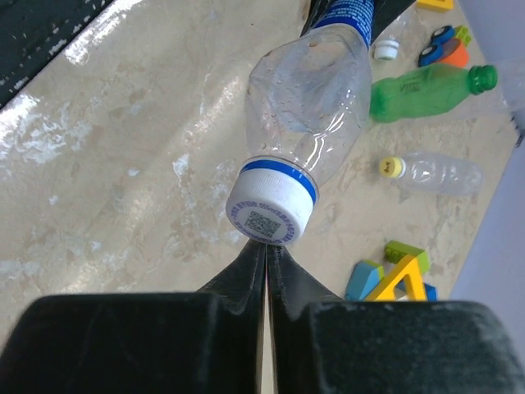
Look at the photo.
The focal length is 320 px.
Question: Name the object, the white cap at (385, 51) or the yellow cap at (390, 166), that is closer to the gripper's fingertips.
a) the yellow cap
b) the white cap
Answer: a

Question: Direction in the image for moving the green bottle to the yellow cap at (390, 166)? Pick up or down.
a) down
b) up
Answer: a

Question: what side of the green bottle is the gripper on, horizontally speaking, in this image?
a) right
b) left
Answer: b

